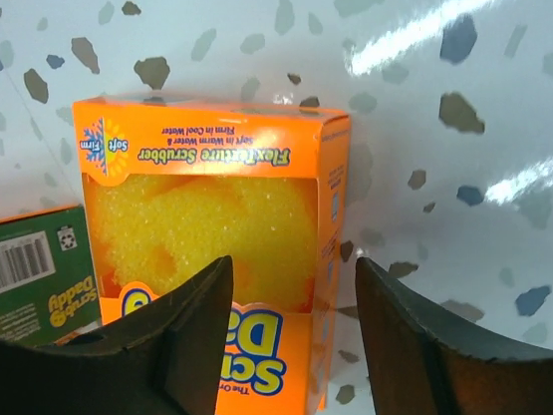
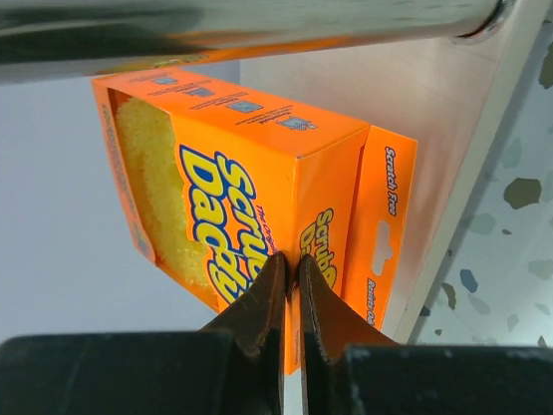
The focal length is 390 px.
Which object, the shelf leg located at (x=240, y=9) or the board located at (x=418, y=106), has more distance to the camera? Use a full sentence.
Between the board located at (x=418, y=106) and the shelf leg located at (x=240, y=9), the one that lies farther from the camera is the board.

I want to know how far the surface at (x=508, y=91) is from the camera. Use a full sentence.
The camera sees the surface at (x=508, y=91) at a depth of 13.7 cm.

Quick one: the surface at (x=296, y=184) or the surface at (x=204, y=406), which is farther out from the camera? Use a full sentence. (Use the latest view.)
Of the surface at (x=204, y=406) and the surface at (x=296, y=184), the camera is farther from the surface at (x=296, y=184).

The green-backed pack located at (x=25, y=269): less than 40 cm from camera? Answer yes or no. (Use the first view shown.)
yes

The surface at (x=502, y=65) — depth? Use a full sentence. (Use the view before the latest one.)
The distance from the camera to the surface at (x=502, y=65) is 13.3 cm.

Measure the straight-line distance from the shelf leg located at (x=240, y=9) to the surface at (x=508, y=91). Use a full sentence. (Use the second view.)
The 3D distance between the shelf leg located at (x=240, y=9) and the surface at (x=508, y=91) comes to 10.6 cm.

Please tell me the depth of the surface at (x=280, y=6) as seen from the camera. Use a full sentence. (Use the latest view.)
Seen from the camera, the surface at (x=280, y=6) lies at a depth of 8.7 cm.

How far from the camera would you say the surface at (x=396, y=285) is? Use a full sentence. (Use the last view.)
The camera is separated from the surface at (x=396, y=285) by 20.5 cm.

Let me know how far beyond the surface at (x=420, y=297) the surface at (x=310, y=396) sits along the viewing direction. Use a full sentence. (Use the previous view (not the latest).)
Along the optical axis, the surface at (x=310, y=396) lies beyond the surface at (x=420, y=297) by 5.8 cm.

